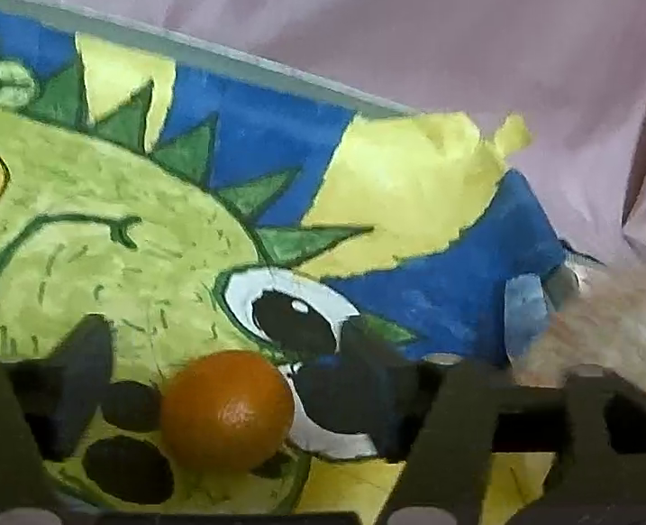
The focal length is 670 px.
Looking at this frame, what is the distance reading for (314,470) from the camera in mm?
192

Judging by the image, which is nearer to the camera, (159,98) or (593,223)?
(159,98)

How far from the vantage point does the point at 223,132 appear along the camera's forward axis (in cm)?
32.2

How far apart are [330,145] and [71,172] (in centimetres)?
13.9

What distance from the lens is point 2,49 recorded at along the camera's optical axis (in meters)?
0.288

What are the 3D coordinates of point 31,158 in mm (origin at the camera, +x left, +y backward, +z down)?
(117, -250, -40)

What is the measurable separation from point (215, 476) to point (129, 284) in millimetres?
78

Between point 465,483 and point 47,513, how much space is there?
0.045 m

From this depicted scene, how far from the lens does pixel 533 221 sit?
11.81 inches

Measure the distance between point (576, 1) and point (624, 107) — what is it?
0.448ft

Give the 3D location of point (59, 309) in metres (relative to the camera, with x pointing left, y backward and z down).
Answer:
(0.082, -0.199, 0.016)

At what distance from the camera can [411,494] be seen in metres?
0.071

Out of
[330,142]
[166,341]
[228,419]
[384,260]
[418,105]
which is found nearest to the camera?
[228,419]

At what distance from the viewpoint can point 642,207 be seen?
0.562m

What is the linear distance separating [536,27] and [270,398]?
15.75 inches

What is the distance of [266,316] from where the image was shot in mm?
236

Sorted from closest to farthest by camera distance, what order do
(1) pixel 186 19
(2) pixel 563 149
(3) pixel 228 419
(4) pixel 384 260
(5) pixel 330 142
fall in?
(3) pixel 228 419 < (4) pixel 384 260 < (5) pixel 330 142 < (1) pixel 186 19 < (2) pixel 563 149

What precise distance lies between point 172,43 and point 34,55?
0.069m

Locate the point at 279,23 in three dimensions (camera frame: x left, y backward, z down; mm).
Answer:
(26, -423, -157)

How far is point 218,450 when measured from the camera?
6.48 inches

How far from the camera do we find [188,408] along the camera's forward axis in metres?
0.166

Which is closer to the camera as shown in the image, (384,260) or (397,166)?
(384,260)
